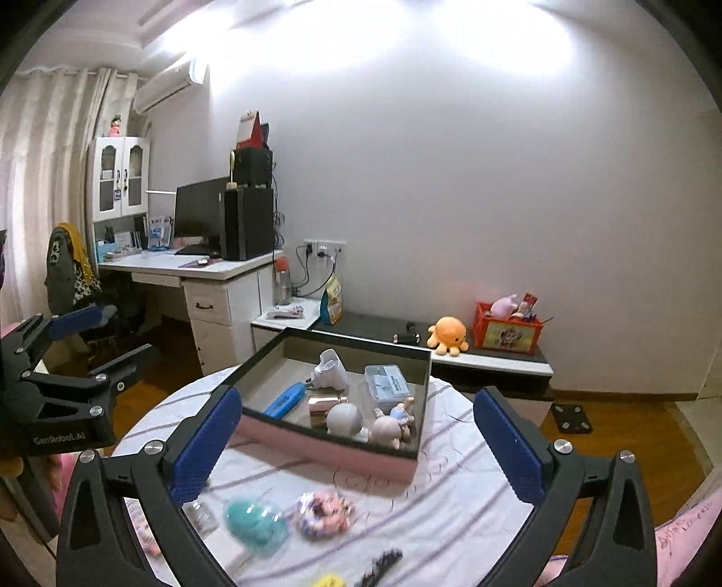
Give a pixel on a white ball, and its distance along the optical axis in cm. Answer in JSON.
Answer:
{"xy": [344, 417], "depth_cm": 30.2}

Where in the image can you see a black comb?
(381, 564)

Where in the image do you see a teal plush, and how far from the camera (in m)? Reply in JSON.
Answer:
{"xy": [255, 524], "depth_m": 0.194}

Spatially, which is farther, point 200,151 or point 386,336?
point 200,151

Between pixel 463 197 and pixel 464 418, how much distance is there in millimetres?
1166

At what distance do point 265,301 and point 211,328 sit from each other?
13.07 inches

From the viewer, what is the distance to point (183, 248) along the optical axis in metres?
1.577

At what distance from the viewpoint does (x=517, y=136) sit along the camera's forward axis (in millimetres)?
1019

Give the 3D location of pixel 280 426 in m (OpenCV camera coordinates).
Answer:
(-0.089, 0.138, 0.300)

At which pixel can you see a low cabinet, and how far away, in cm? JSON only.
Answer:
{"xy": [492, 361], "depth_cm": 110.3}

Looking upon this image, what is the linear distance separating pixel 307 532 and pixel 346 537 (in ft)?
0.131

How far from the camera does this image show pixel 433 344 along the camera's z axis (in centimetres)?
120.0

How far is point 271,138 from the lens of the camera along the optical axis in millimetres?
1362

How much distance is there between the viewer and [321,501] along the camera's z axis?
0.236m

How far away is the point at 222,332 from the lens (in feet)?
3.964

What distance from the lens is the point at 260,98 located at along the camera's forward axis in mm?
1283

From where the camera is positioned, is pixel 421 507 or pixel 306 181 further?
pixel 306 181

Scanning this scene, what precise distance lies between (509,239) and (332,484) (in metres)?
1.359

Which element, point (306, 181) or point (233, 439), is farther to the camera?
point (306, 181)

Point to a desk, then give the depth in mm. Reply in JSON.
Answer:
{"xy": [216, 289], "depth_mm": 1124}

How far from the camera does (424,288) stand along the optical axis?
142.8 cm

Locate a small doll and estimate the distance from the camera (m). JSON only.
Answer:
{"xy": [392, 426], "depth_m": 0.324}

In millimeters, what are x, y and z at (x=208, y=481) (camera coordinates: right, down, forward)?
(-175, 205, 253)
